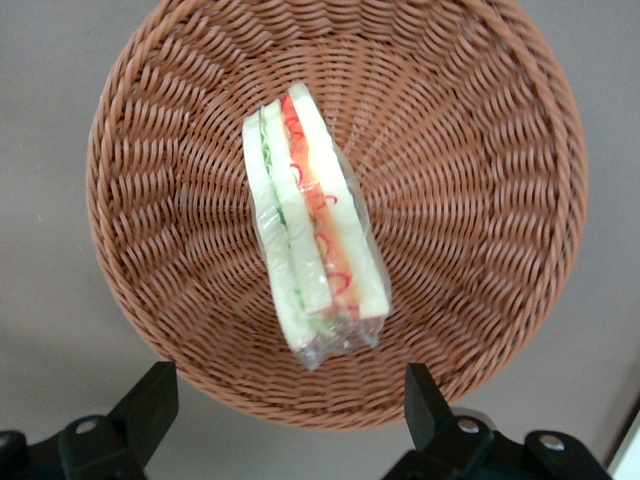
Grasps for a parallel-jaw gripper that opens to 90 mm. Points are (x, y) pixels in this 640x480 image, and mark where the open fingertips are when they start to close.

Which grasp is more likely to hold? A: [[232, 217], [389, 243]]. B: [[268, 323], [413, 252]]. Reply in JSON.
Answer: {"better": "B", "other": "slips"}

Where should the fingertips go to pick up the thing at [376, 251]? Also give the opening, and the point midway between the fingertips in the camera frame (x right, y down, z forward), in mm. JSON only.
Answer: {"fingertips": [[247, 270], [379, 187]], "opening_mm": 77, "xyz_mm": [-6, -7, 187]}

